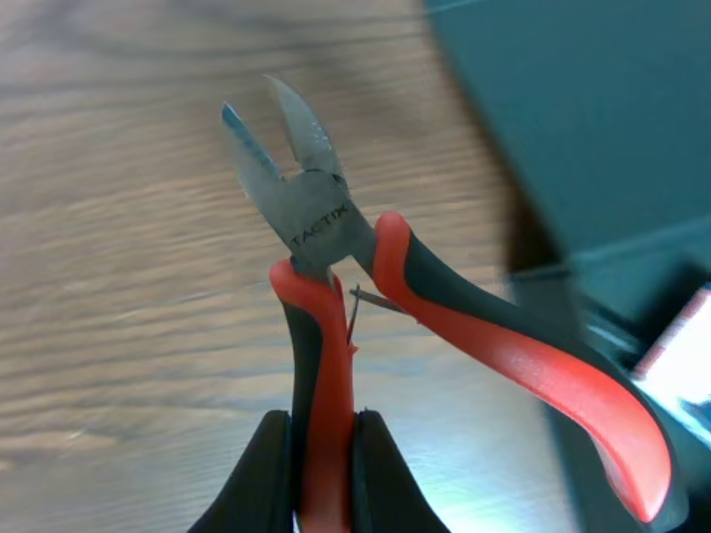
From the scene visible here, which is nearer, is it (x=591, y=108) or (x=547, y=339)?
(x=547, y=339)

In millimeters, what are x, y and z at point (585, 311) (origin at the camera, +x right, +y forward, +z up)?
(132, 282, -26)

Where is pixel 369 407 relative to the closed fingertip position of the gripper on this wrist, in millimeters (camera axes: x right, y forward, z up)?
(14, 178, -46)

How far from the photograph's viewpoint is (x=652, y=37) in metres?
0.296

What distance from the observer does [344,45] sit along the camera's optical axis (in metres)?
0.290

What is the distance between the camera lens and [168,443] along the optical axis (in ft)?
0.871

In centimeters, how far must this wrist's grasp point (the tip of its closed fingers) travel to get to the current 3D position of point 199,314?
19.6

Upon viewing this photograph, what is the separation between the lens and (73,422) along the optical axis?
26.4cm

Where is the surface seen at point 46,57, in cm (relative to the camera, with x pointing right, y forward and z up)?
(-18.8, 28.0, 12.8)

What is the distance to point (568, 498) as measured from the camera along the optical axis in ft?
0.901

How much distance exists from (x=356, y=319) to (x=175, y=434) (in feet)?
0.399

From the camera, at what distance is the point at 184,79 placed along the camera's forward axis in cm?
28.3

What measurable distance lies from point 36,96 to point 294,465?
0.302 metres

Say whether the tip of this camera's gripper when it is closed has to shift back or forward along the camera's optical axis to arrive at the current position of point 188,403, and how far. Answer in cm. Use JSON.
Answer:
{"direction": "forward", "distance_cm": 17.3}

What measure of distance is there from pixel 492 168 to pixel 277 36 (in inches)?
5.96

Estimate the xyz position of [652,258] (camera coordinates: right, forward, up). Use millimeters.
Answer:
(173, 288, 5)

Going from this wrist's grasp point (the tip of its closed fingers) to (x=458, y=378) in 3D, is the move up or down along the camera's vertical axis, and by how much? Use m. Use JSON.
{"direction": "down", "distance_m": 0.030}

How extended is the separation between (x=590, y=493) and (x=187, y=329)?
0.793ft

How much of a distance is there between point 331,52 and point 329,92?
25 millimetres

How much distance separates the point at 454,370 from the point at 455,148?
130 millimetres

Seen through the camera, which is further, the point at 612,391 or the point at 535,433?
the point at 535,433

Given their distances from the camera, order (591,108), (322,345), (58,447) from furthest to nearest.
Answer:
1. (591,108)
2. (58,447)
3. (322,345)

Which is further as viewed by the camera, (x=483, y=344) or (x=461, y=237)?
(x=461, y=237)

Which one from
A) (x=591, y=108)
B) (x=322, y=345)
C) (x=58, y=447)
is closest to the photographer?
(x=322, y=345)

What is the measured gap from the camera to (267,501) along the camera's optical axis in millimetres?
60

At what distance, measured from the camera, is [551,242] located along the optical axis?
0.939 feet

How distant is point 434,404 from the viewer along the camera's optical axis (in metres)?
0.275
